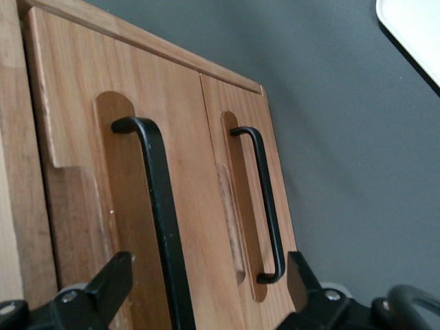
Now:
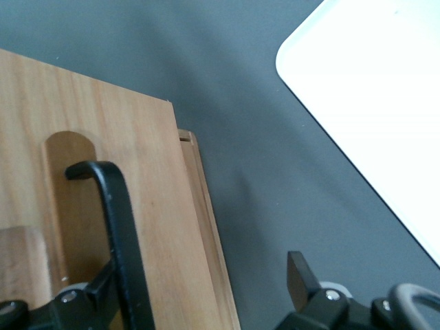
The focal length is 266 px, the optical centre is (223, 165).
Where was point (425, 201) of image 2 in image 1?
out of view
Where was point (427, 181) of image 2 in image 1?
out of view
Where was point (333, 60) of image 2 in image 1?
out of view
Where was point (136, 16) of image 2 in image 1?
out of view
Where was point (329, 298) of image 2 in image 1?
on the gripper
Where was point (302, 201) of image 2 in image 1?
[389, 160]
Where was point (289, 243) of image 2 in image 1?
[370, 205]
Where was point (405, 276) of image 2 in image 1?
out of view
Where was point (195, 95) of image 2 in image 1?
[268, 46]
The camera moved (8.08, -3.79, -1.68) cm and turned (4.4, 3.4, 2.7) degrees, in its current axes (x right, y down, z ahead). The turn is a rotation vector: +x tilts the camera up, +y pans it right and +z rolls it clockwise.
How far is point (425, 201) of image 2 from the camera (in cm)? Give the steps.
Same point in image 1: out of view, so can't triangulate
Depth by eye ~ 28.6 cm
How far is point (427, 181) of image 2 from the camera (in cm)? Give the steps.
Same point in image 1: out of view, so can't triangulate
Depth by eye ~ 28.6 cm
